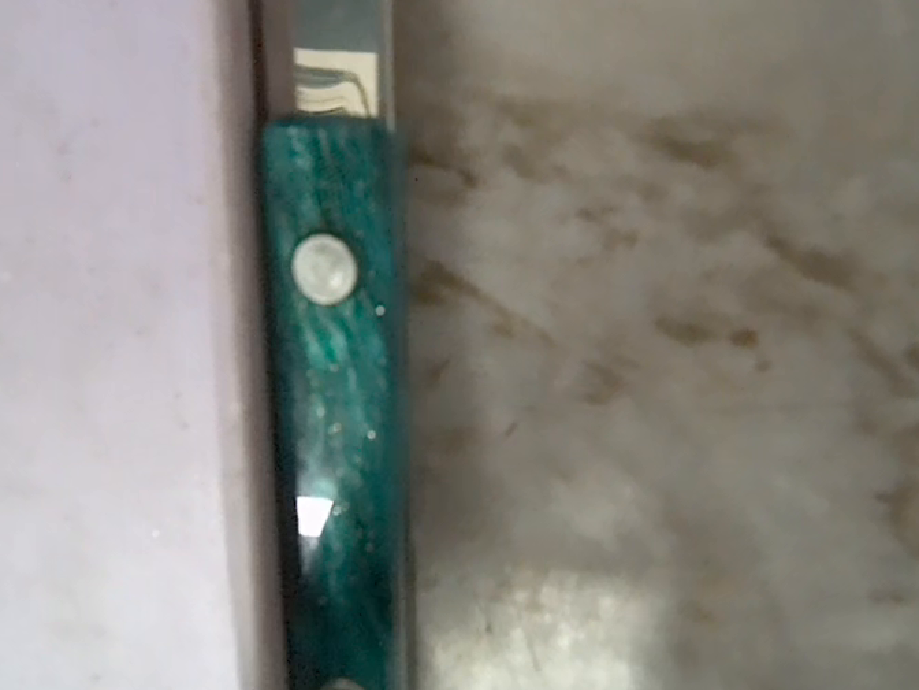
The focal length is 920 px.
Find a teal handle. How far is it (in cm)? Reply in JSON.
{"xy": [331, 159], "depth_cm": 8.0}
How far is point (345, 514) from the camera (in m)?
0.09
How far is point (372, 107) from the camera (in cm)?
8.5
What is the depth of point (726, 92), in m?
0.08
